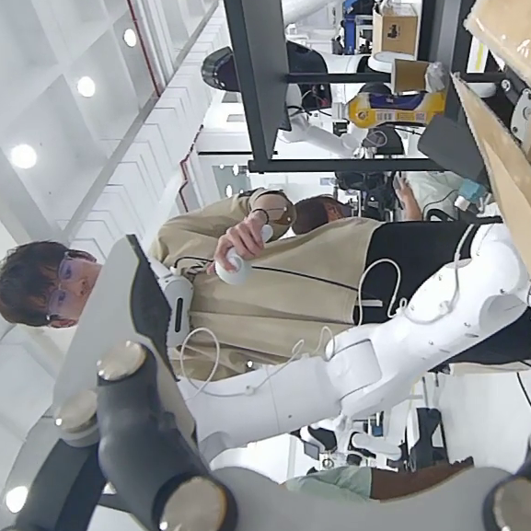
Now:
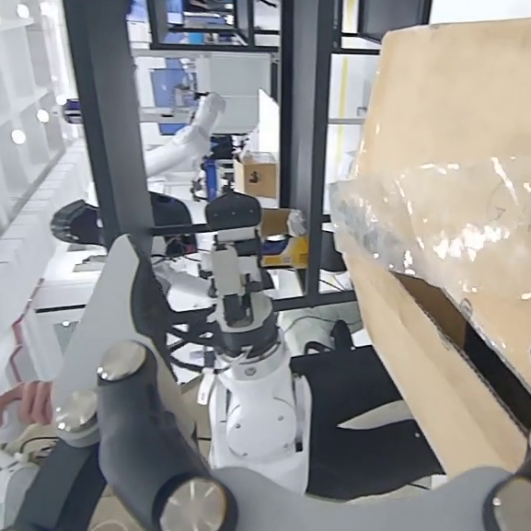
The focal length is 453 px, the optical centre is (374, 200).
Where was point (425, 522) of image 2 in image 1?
on the gripper
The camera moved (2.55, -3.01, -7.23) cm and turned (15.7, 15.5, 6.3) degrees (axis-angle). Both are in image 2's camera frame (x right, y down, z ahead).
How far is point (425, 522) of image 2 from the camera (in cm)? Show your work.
In image 1: it moves with the camera, so can't triangulate
Estimated depth ≈ 6.3 cm
